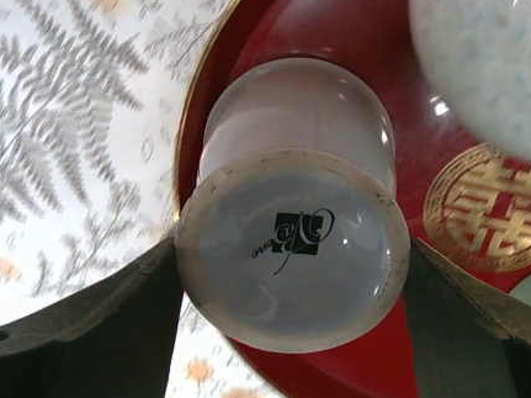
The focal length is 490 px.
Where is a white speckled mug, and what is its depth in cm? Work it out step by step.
Position in the image: (293, 242)
Endpoints: (179, 223), (393, 190)
Size in pixels = √((393 - 179)² + (223 - 190)²) = 217 px
Physical size ≈ 5.8 cm
Distance from the camera = focal length × physical size / size in pixels = 490 × 5.8 / 217 = 13.1 cm
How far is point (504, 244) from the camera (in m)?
0.236
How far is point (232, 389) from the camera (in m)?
0.309
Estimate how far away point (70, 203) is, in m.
0.263
